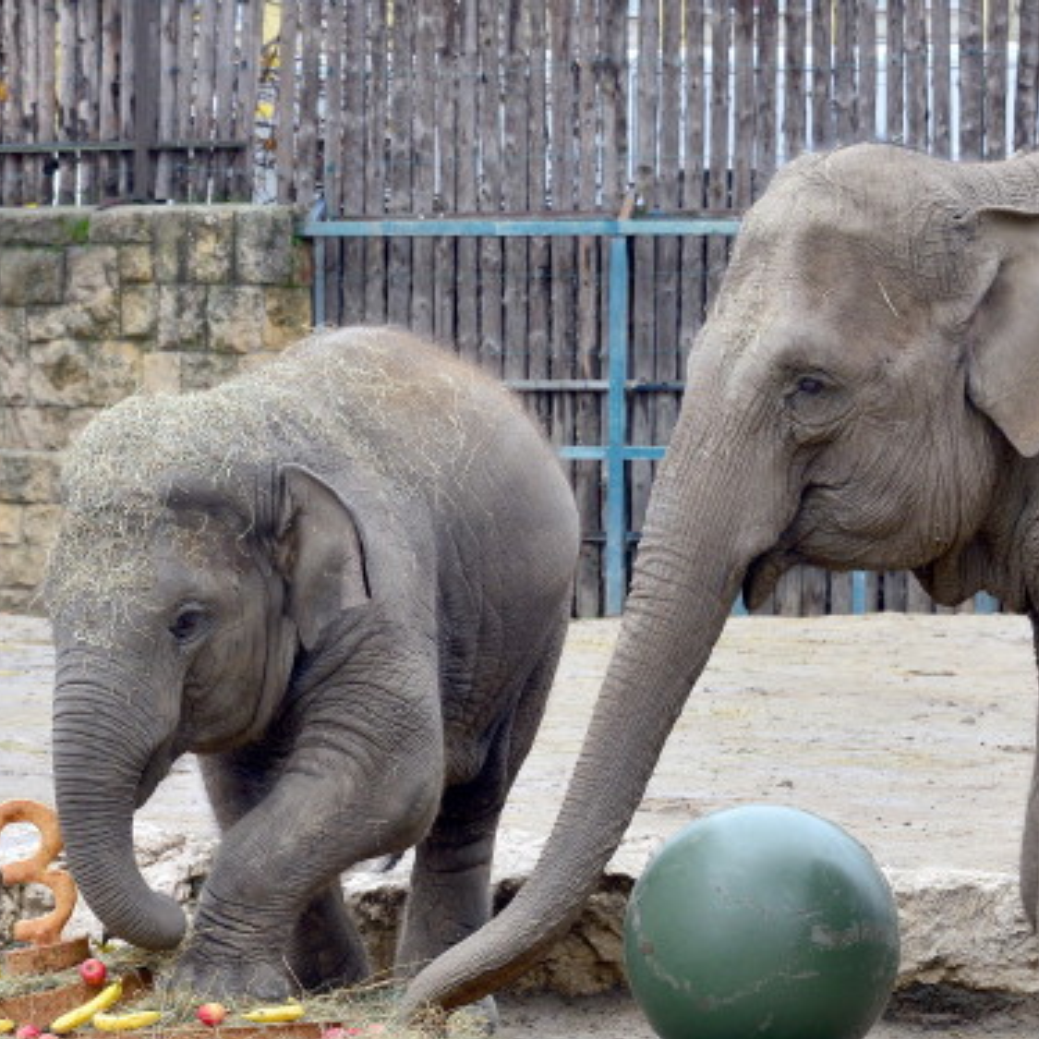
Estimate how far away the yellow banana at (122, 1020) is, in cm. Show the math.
Opposite edges: (90, 1023), (160, 1018)
Real size ≈ 14.1 cm
Apparent size = √((160 - 90)² + (1023 - 1018)²) = 70 px
Focal length ≈ 5320 px
Depth = focal length × real size / apparent size = 5320 × 14.1 / 70 = 1071.6 cm
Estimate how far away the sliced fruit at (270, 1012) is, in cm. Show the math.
Opposite edges: (242, 1019), (305, 1010)
Real size ≈ 12.6 cm
Apparent size = √((305 - 242)² + (1019 - 1010)²) = 64 px
Depth = focal length × real size / apparent size = 5320 × 12.6 / 64 = 1047.4 cm
